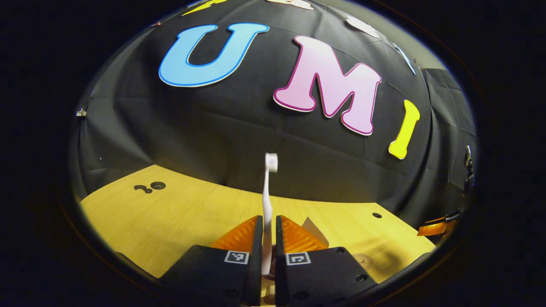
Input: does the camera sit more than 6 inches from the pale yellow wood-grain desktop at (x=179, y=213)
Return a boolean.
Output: true
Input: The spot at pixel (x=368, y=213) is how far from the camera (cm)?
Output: 42 centimetres
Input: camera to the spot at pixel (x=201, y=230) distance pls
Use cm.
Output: 21 centimetres
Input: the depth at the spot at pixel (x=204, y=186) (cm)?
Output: 40 centimetres
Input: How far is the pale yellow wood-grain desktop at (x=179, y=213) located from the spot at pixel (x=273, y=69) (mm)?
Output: 464 millimetres
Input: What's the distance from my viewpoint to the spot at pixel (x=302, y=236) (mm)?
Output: 90 millimetres
